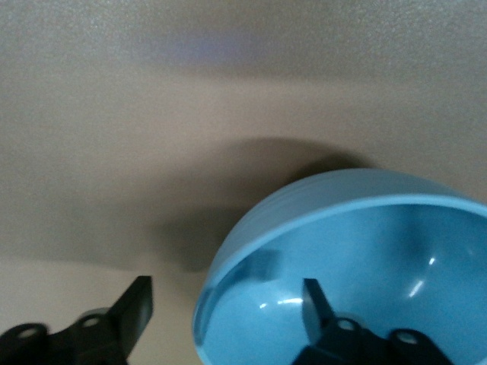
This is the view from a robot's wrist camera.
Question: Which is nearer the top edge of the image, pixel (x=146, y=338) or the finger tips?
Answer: the finger tips

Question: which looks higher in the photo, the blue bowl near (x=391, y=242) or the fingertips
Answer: the blue bowl near (x=391, y=242)

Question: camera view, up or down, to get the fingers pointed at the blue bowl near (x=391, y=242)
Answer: up

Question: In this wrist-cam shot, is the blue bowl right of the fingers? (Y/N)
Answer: Y

